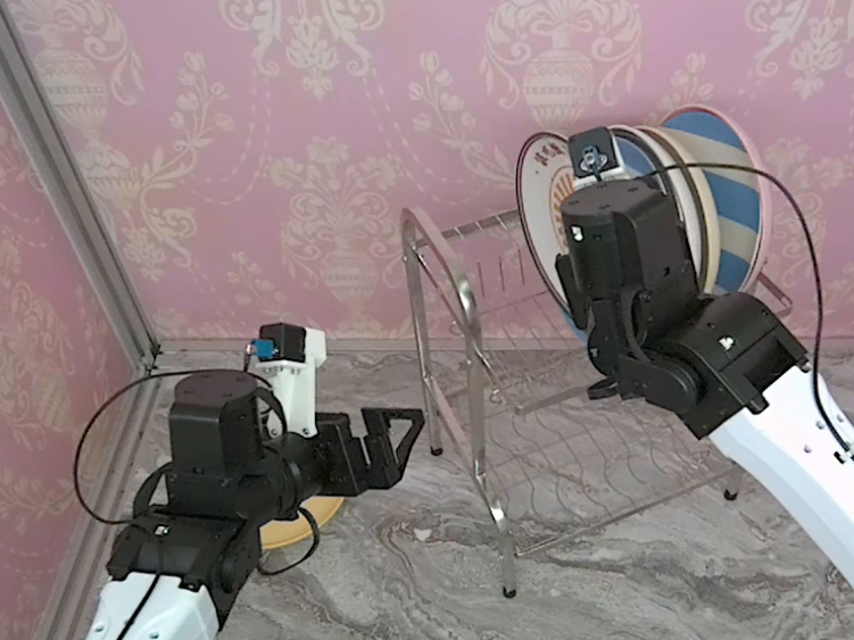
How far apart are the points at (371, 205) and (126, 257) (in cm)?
35.6
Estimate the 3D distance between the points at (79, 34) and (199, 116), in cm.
14.3
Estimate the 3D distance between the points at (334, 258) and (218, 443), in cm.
62.5
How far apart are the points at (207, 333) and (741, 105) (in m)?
0.814
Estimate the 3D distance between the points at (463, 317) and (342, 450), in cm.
15.7
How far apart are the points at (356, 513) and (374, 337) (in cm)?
33.2
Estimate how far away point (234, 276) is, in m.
1.190
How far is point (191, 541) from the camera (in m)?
0.557
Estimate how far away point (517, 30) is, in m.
0.916
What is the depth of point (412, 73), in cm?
95.2
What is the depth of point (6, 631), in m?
0.946
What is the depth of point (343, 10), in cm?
90.0
